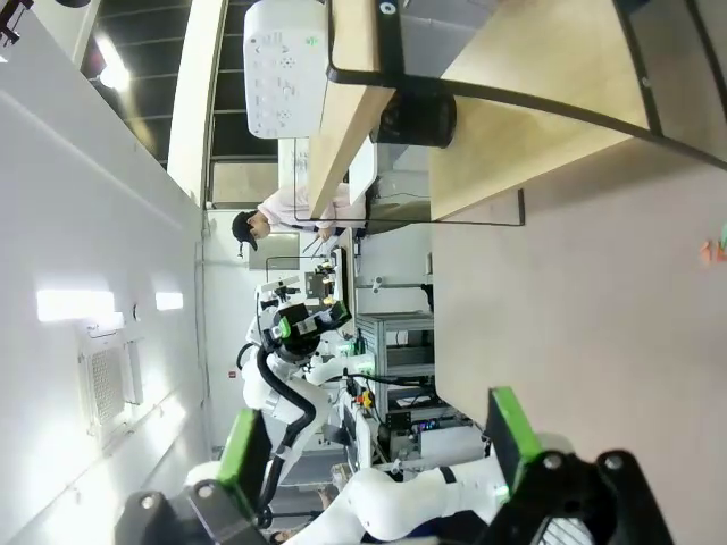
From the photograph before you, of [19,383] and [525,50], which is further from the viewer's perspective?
[19,383]

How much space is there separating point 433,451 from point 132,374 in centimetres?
261.3

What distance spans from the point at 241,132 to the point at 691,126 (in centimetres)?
592.0

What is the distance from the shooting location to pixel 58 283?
2027 mm

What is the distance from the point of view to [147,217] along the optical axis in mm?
3510

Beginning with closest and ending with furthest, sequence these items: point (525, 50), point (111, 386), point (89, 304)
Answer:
1. point (525, 50)
2. point (89, 304)
3. point (111, 386)

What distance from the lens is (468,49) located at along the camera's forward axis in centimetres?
43.1

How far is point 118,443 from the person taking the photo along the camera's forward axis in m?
2.699

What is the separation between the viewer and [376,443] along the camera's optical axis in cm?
226.0

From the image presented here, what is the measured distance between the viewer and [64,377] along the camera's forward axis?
203.0 cm

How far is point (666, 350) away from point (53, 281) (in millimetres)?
2735

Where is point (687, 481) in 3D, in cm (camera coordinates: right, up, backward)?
(33.5, -20.9, -28.8)

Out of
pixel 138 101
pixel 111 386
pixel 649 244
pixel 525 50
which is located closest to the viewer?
pixel 525 50

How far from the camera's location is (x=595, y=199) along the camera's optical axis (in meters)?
0.456

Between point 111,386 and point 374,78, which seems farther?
point 111,386

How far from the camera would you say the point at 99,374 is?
8.294ft

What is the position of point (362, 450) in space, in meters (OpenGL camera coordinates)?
(-0.008, -1.045, -2.375)

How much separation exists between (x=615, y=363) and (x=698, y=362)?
0.423ft

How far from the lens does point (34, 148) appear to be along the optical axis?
163.3 centimetres

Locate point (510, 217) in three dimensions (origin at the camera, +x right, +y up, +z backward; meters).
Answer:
(0.251, 0.108, -0.664)

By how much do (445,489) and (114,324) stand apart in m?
3.003

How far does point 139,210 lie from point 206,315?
107.45 inches

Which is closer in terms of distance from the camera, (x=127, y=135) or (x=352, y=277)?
(x=352, y=277)
